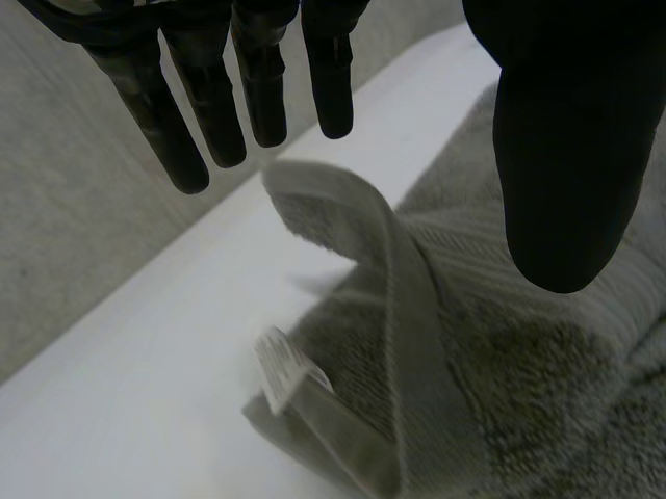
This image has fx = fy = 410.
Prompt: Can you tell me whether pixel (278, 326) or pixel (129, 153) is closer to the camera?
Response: pixel (278, 326)

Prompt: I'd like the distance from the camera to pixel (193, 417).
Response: 271 mm

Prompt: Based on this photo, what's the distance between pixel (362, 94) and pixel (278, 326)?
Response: 603 mm

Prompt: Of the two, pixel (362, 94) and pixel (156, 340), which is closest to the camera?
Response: pixel (156, 340)

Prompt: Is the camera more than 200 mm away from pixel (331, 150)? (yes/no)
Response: yes

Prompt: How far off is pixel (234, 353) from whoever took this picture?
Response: 303 mm

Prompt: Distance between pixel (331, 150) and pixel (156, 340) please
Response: 343 mm

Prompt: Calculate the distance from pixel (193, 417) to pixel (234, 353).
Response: 51 mm

